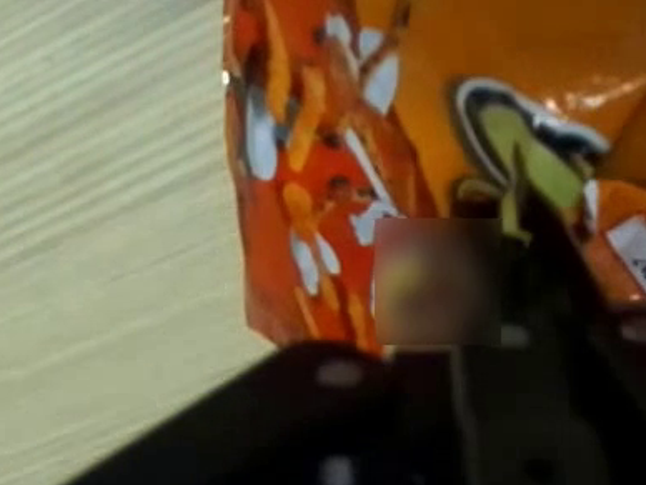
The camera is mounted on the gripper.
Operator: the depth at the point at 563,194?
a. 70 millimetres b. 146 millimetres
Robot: b
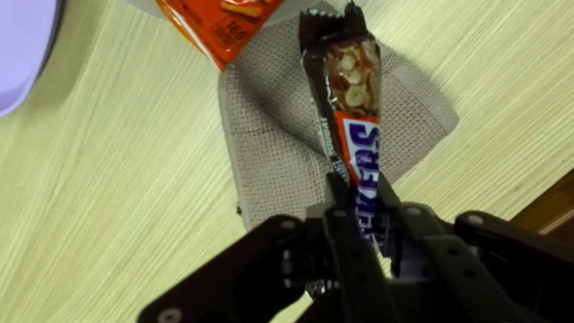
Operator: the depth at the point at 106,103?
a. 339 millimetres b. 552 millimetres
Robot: a
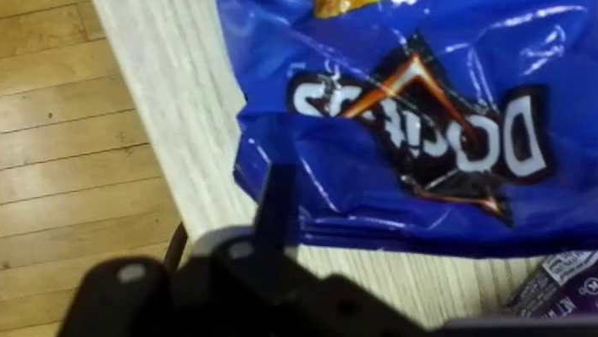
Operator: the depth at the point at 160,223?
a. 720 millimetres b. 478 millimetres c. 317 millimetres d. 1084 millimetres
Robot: d
